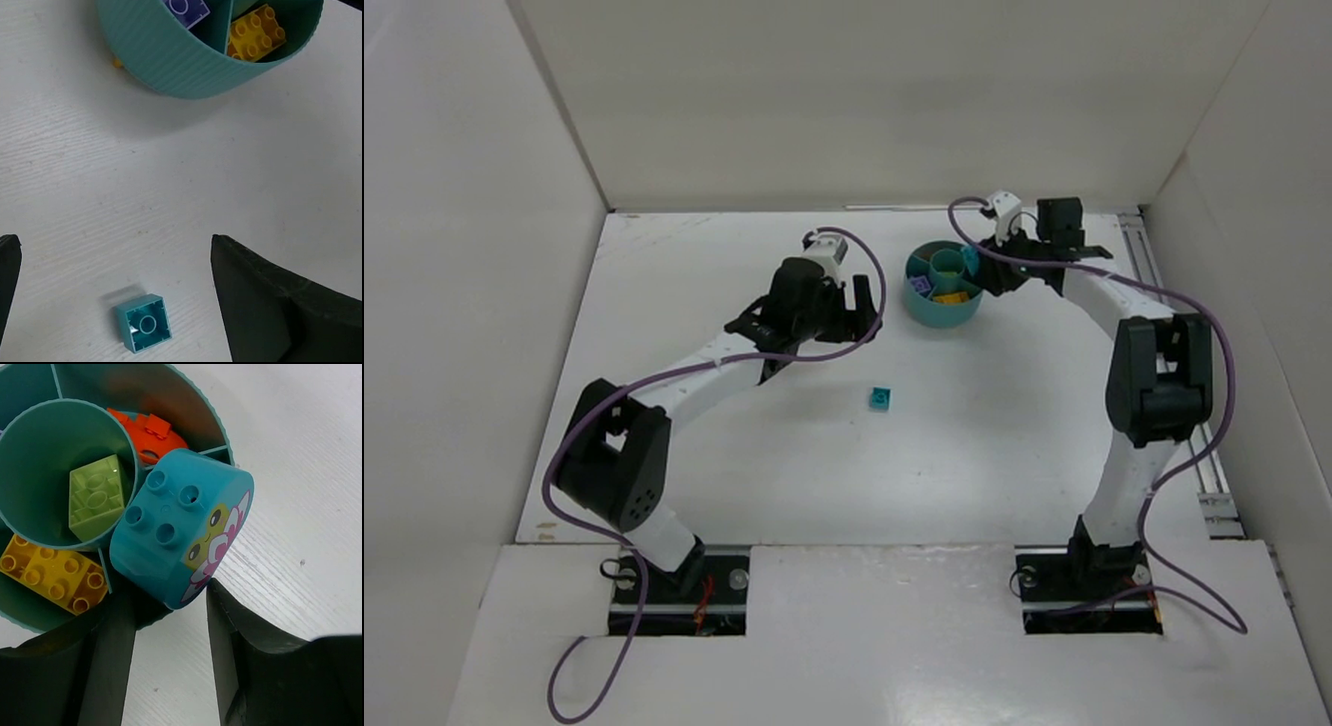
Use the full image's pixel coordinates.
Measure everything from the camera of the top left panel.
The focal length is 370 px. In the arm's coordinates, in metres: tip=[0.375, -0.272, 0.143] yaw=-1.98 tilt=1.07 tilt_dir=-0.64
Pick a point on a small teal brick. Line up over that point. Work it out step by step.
Small teal brick: at (144, 322)
Spot straight below the gripper: (51, 247)
Error right in the image ≈ 0.069 m
Error up in the image ≈ -0.055 m
Image right, in the arm's axes = (cos(yaw), sin(yaw)) = (cos(-1.98), sin(-1.98)) = (-0.398, -0.917)
Image up, in the arm's axes = (-sin(yaw), cos(yaw)) = (0.917, -0.398)
Move = error right × image right + error up × image up = 0.069 × (-0.398, -0.917) + (-0.055) × (0.917, -0.398) = (-0.078, -0.041) m
Goal = tip + move = (0.375, -0.272) + (-0.078, -0.041) = (0.297, -0.313) m
Length of the move = √((-0.078)² + (-0.041)²) = 0.088 m
Lined up before moving (within 0.02 m)? 0.088 ≥ 0.02, so no
